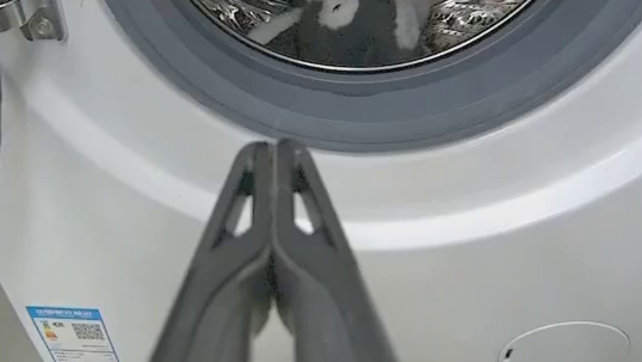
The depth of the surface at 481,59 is 16 in.
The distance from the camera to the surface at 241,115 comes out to 15 in.
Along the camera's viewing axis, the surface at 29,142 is 15 in out.
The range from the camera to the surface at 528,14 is 16 in.
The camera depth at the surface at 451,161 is 17 in.
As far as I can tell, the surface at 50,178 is 16 in from the camera.
